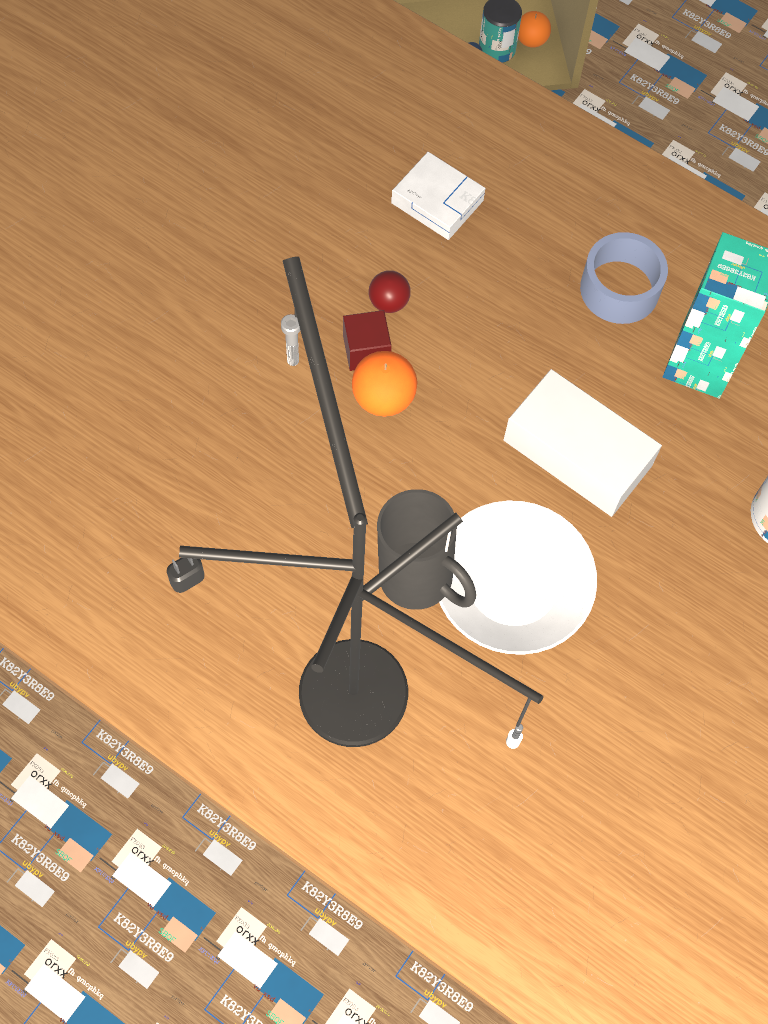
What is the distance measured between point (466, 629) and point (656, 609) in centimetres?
20.7

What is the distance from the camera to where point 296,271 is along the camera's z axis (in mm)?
1043

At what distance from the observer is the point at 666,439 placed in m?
1.599

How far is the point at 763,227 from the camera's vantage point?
1.713m

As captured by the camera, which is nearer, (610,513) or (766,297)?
(766,297)

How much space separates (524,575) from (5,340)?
639 millimetres

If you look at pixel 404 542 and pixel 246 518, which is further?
pixel 246 518

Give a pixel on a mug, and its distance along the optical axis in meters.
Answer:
(420,574), 1.271 meters

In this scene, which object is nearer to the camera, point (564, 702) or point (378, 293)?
point (564, 702)

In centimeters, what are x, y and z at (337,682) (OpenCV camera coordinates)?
(-4.7, 17.3, 146.4)

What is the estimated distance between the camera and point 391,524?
131.3cm

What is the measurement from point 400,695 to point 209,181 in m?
0.672

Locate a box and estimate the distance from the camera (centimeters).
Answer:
(721, 317), 148.4 centimeters

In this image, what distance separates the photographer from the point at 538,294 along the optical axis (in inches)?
65.64

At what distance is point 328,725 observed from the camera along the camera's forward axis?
4.745ft

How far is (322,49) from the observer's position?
1.797 metres

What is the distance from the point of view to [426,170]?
1698 millimetres

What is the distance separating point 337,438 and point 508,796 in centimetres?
53.8

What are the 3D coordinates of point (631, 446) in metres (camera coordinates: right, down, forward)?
(0.263, -0.070, 1.532)
